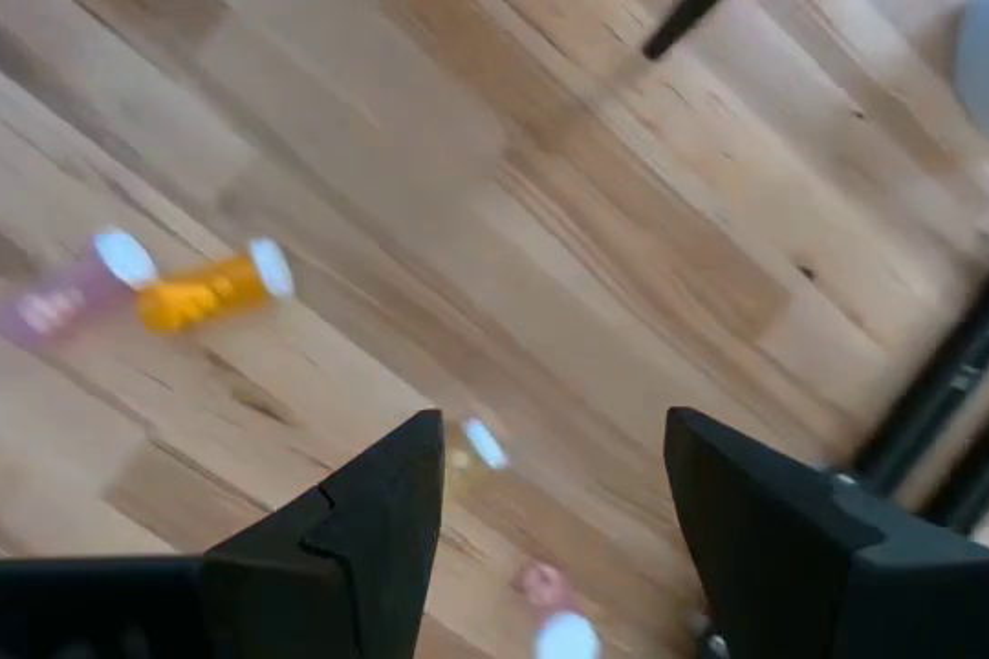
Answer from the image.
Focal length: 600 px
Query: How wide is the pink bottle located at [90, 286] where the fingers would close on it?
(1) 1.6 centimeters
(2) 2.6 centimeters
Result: (2) 2.6 centimeters
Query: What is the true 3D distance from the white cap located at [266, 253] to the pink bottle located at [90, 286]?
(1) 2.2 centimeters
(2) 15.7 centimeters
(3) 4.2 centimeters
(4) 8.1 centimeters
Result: (4) 8.1 centimeters
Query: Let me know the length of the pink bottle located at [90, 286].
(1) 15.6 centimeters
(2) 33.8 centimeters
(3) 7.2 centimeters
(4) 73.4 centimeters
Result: (3) 7.2 centimeters
